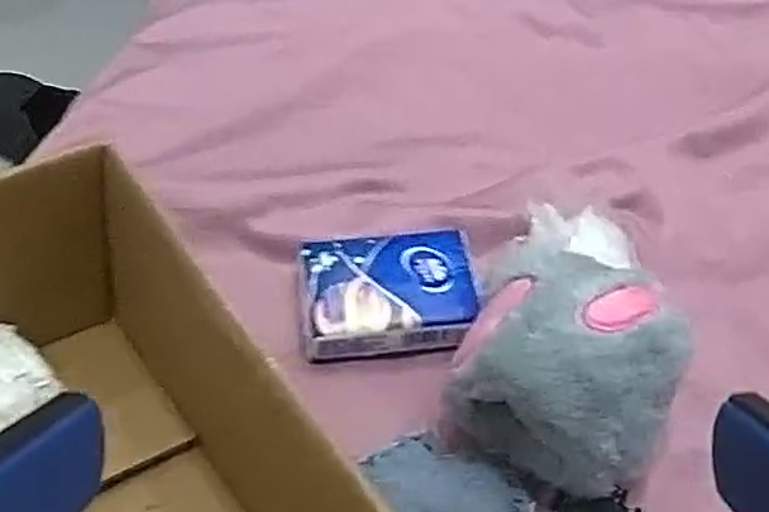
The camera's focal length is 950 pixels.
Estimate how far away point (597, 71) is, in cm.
54.4
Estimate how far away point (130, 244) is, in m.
0.330
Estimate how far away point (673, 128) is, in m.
0.511
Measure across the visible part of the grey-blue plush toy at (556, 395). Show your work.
True size ≈ 8.7 cm
Edges: (526, 475), (610, 254)
Apparent size = √((610 − 526)² + (475 − 254)²) = 236 px
